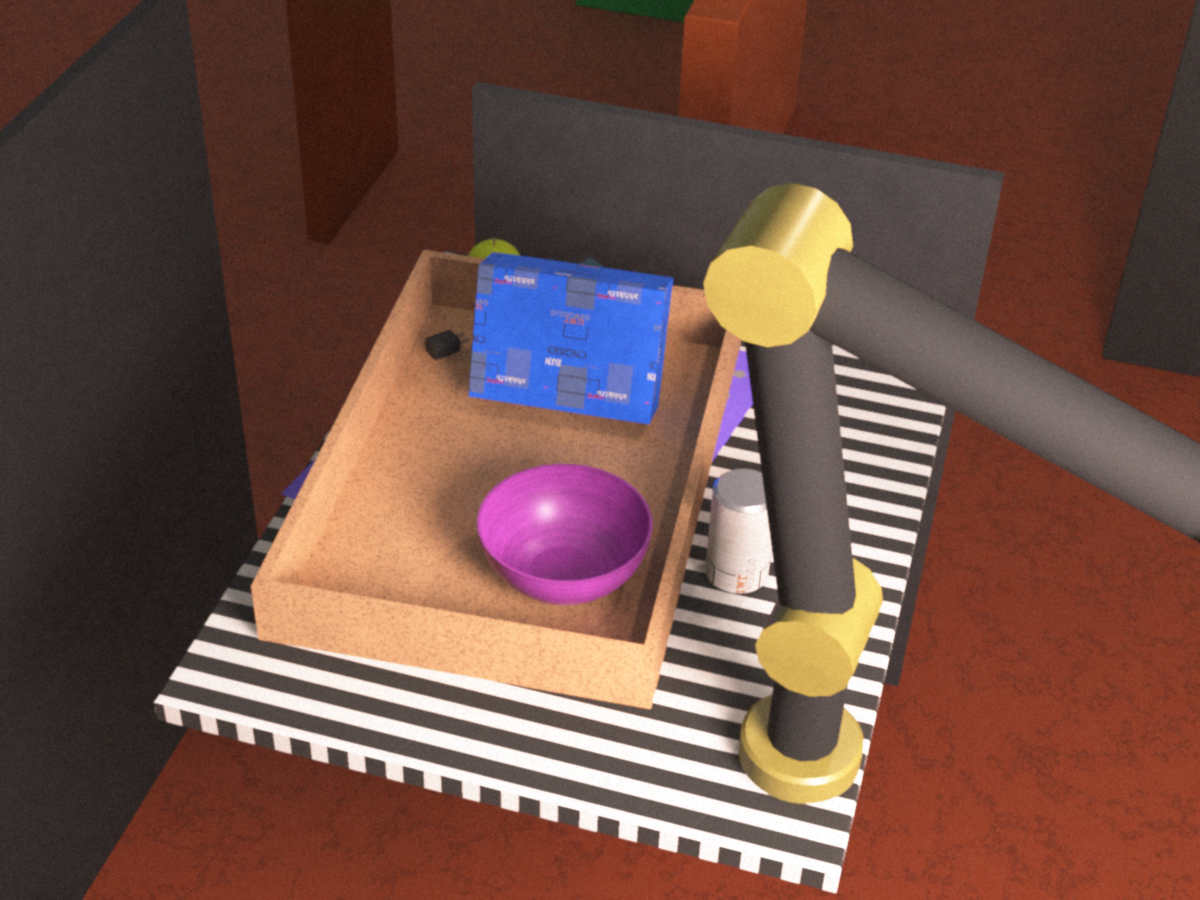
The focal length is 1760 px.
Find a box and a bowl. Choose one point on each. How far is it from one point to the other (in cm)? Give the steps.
Box: at (569, 337), depth ≈ 198.1 cm
Bowl: at (564, 532), depth ≈ 187.7 cm
Offset in the image plane ≈ 21.4 cm
Depth offset = 198.1 − 187.7 = 10.4 cm
Straight-line distance = √(offset in the image plane² + depth offset²) = √(21.4² + 10.4²) = 23.8 cm
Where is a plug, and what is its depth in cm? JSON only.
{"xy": [444, 344], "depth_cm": 210.4}
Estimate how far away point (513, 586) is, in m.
1.765
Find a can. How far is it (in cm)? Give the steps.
Position in the image: (738, 533)
Edge pixels: (735, 592), (746, 469)
Size in the image = √((746 − 735)² + (592 − 469)²) = 123 px
True size ≈ 13.1 cm
Distance from the camera = focal length × true size ÷ size in the image = 1760 × 13.1 ÷ 123 = 187.4 cm
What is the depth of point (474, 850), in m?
2.507
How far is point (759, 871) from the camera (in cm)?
159.8
